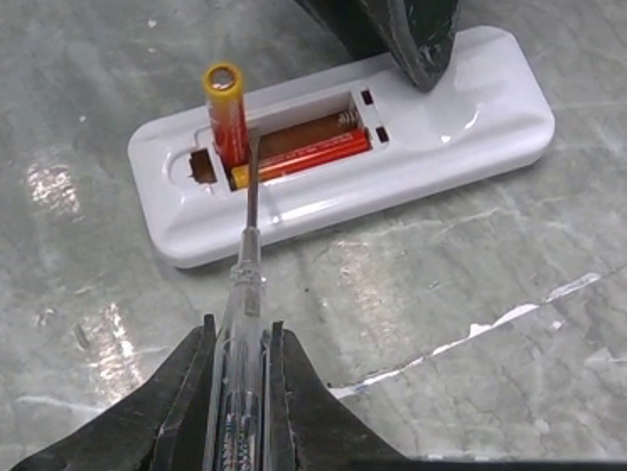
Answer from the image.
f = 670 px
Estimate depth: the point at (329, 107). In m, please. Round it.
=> 0.21 m
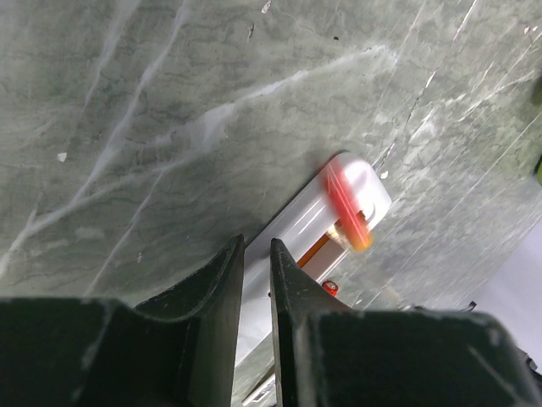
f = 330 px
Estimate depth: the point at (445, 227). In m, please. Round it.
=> 0.31 m
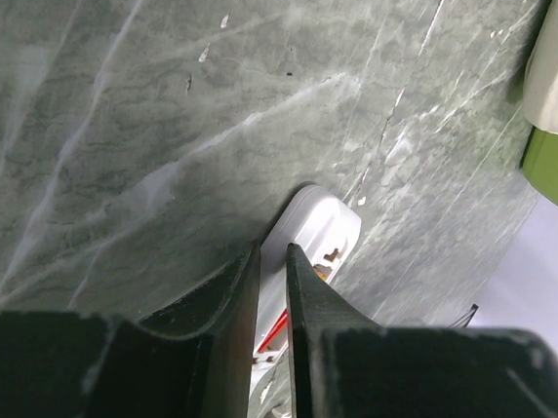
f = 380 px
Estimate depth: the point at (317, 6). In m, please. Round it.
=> 0.12 m
